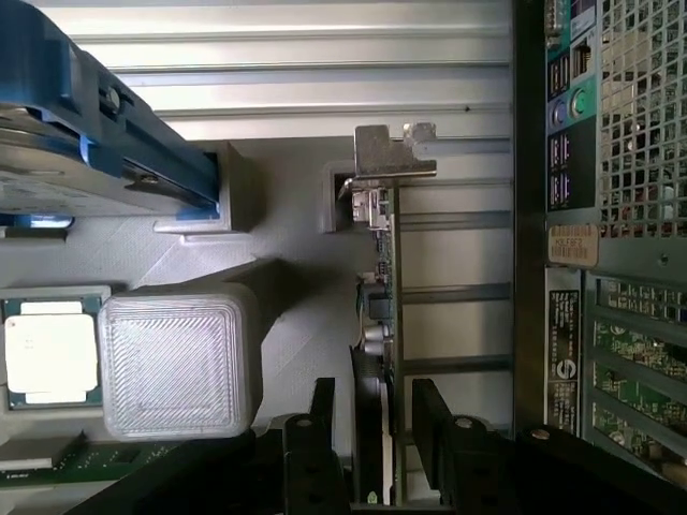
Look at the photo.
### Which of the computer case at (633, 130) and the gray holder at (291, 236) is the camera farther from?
the gray holder

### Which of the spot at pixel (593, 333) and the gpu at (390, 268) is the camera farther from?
the spot at pixel (593, 333)

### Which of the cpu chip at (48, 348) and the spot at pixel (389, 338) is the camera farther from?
the cpu chip at (48, 348)

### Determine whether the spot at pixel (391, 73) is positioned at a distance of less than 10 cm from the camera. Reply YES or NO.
NO

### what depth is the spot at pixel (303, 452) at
roughly 0.091 m

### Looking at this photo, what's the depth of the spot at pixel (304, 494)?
roughly 0.076 m

